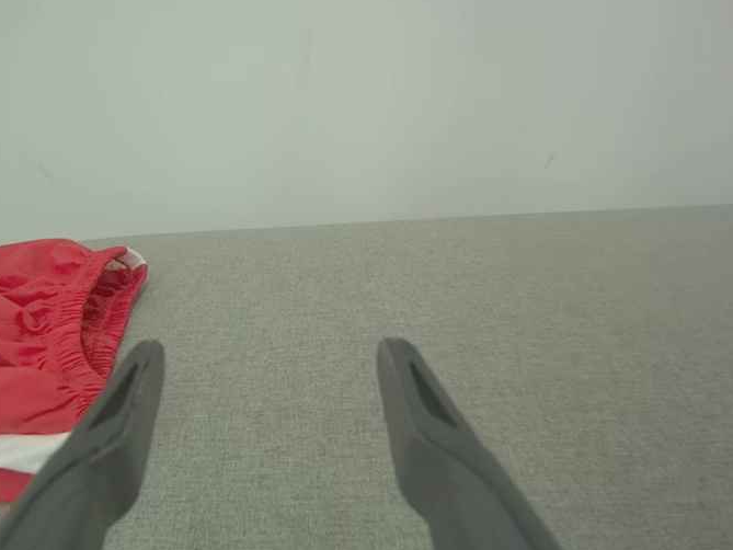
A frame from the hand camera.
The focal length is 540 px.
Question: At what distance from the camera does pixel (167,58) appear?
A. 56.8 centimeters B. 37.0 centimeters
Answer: A

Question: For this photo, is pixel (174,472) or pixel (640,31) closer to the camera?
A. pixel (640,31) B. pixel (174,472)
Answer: B

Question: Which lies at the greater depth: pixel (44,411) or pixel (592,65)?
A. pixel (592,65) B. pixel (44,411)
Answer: A

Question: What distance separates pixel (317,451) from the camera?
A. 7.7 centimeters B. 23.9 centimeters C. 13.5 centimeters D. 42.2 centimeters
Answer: B

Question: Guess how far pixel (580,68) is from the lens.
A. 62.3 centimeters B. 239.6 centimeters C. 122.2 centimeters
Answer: A

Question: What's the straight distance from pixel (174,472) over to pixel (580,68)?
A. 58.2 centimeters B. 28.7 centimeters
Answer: A

